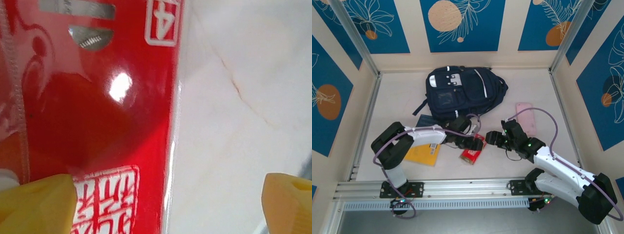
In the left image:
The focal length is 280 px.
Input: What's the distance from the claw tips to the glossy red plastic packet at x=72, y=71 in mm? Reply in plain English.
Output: Approximately 50 millimeters.
